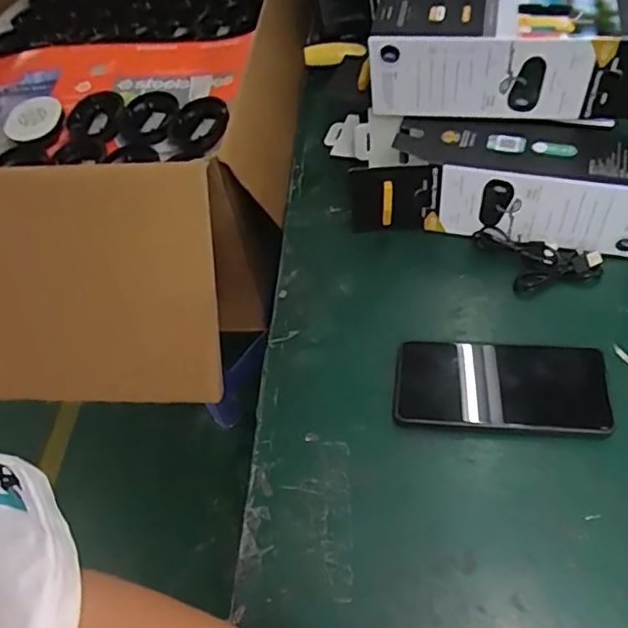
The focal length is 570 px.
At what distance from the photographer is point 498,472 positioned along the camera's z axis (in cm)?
41.5

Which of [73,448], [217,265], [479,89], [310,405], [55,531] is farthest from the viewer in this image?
[73,448]

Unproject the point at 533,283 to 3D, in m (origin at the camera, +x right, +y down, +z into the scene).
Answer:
(0.197, -0.027, 0.508)

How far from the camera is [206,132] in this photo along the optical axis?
811mm

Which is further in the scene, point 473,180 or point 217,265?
point 217,265

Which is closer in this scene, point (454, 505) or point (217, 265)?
point (454, 505)

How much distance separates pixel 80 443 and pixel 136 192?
2.517 ft

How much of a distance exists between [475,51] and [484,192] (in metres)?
0.114

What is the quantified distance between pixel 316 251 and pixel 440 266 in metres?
0.121

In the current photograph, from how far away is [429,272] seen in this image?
528mm

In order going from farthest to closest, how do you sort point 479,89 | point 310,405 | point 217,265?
point 217,265 → point 479,89 → point 310,405

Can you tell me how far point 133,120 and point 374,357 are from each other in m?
0.542

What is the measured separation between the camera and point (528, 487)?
1.329 feet

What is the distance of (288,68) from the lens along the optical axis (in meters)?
0.733

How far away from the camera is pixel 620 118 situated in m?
0.514

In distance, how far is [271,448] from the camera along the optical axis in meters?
0.447

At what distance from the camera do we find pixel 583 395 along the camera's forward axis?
429 millimetres

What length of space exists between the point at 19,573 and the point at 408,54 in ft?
1.570

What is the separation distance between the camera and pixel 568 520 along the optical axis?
15.20 inches

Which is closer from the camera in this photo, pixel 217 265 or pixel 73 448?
pixel 217 265

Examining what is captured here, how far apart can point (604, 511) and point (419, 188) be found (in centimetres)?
31.3

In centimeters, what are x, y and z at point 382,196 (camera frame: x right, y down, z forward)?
(6.4, -10.8, 53.7)

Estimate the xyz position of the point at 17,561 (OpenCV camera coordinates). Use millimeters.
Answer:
(-162, 135, 311)
